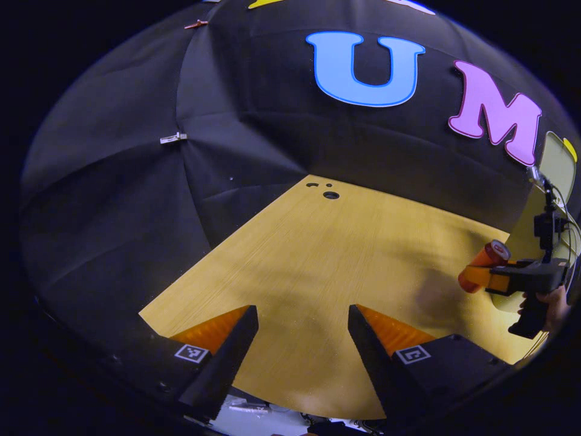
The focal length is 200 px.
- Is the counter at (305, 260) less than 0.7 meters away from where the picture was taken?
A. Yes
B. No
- A
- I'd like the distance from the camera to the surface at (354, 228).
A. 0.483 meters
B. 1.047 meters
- A
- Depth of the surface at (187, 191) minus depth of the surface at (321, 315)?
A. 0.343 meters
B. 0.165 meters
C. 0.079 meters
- A
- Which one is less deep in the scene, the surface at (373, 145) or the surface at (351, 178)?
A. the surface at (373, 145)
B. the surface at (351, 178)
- A
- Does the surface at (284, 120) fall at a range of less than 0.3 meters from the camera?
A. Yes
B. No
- B
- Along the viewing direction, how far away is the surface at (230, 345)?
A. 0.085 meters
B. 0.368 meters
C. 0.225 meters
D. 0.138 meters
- A
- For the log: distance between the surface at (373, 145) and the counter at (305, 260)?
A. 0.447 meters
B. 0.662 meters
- A
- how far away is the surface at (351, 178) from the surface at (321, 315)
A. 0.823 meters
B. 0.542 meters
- B
